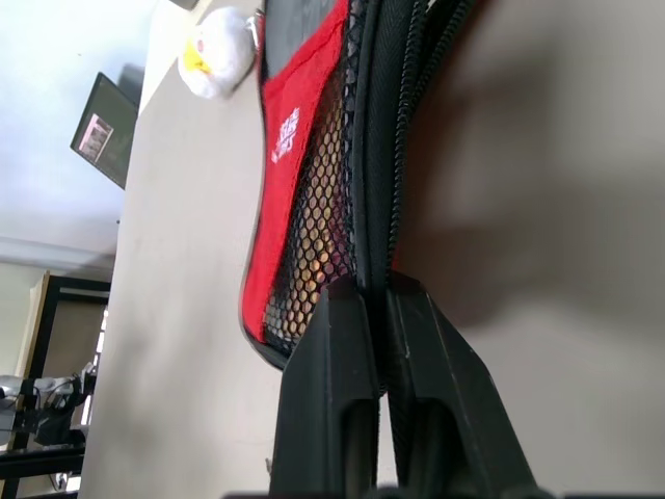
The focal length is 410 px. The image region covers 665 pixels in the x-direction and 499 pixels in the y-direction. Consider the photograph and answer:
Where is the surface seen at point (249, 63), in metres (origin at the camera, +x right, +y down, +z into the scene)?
(-0.058, -0.138, 0.302)

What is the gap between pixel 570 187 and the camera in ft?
0.327

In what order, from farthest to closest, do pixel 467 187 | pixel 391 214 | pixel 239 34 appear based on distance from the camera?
pixel 239 34, pixel 467 187, pixel 391 214

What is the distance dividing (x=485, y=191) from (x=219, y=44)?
0.807 ft

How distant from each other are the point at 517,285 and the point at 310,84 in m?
0.090

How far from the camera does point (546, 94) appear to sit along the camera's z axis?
0.108 metres

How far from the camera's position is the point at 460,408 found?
0.201 ft

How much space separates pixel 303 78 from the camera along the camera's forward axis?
14.4 cm

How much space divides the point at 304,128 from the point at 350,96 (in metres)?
0.047

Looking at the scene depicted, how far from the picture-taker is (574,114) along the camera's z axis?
10.2 centimetres

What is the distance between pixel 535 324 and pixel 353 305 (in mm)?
53

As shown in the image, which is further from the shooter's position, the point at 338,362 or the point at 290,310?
the point at 290,310

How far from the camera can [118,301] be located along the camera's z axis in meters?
0.574

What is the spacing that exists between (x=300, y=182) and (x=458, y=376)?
0.080 m

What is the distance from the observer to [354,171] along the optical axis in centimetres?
8.5

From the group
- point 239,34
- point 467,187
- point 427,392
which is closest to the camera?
point 427,392

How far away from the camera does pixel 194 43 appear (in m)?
0.295

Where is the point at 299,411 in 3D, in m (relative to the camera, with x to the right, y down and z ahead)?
(-0.004, 0.024, 0.062)

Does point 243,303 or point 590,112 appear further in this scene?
point 243,303

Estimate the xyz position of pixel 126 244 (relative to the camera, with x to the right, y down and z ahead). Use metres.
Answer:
(-0.289, -0.008, 0.584)

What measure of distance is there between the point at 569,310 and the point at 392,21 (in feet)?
0.253

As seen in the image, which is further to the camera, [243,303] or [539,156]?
[243,303]

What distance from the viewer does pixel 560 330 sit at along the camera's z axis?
0.096 m
